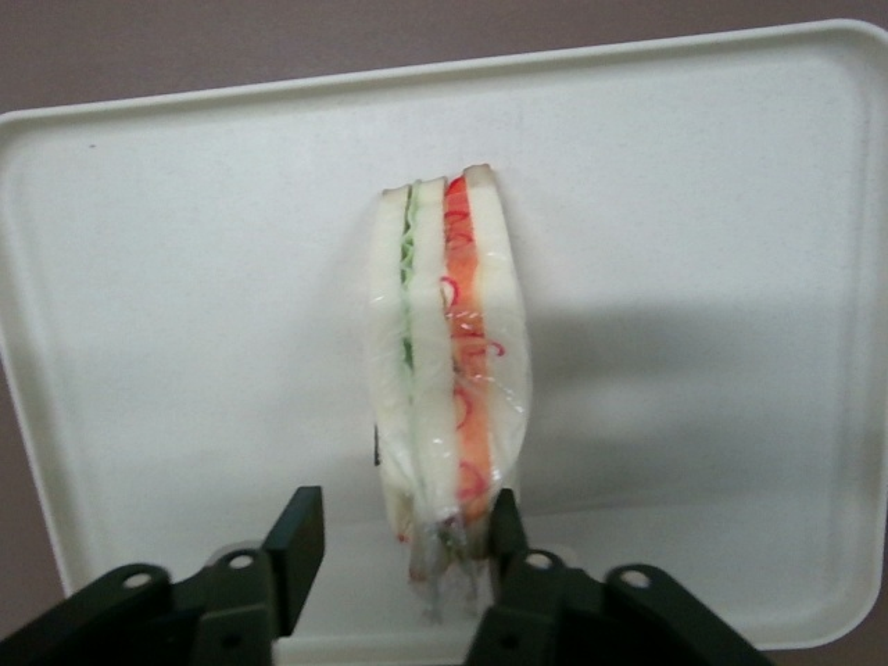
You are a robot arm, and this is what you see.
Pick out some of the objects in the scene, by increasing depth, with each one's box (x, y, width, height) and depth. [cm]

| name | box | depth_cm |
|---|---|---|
| wrapped sandwich | [369, 165, 161, 447] | 15.4 |
| white plastic tray | [0, 22, 888, 641] | 22.2 |

